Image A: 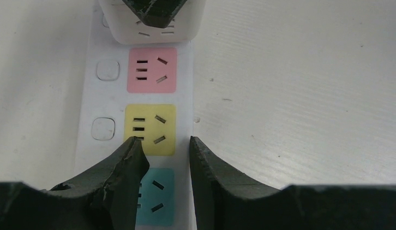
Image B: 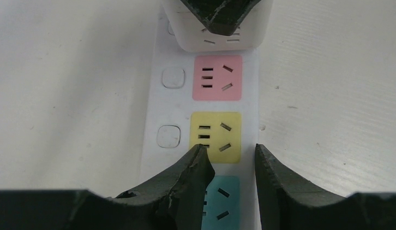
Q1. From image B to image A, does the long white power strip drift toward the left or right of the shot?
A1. left

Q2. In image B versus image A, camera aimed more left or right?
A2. left

